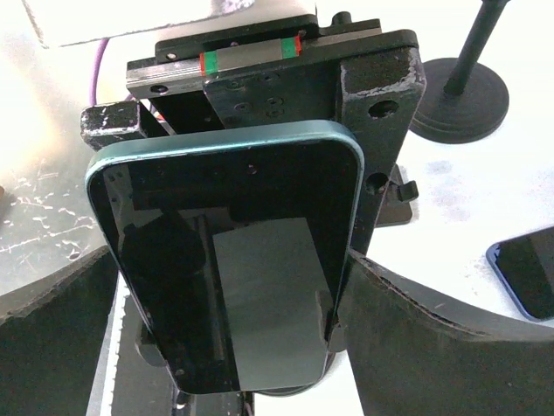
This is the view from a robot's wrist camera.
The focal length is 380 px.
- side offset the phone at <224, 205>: Right by 0.1 centimetres.
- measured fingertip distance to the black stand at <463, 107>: 37.6 centimetres.
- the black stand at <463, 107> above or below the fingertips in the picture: Above.
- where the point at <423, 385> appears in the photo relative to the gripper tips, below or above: Below.
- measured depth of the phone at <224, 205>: 9.9 centimetres.
